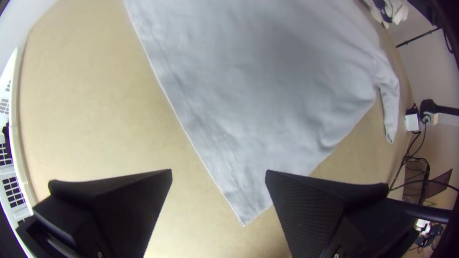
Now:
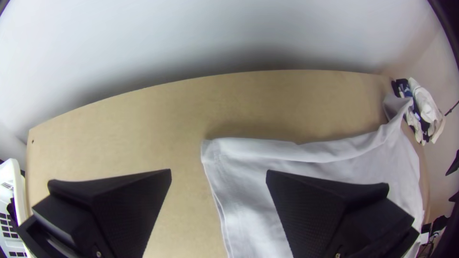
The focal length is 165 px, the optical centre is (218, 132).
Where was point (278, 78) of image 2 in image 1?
out of view
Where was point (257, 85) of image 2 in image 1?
out of view
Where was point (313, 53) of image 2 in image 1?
out of view
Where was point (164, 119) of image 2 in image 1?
out of view
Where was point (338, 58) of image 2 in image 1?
out of view
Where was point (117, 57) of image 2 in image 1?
out of view
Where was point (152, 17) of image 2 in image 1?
out of view
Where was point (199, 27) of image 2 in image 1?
out of view
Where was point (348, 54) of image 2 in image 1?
out of view
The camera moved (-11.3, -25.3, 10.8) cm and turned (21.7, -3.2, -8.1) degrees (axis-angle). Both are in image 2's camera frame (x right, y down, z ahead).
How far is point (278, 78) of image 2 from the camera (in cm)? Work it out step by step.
In image 1: out of view, so can't triangulate
Depth ≈ 22.1 cm
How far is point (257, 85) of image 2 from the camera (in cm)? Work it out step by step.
In image 1: out of view, so can't triangulate
Depth ≈ 20.8 cm
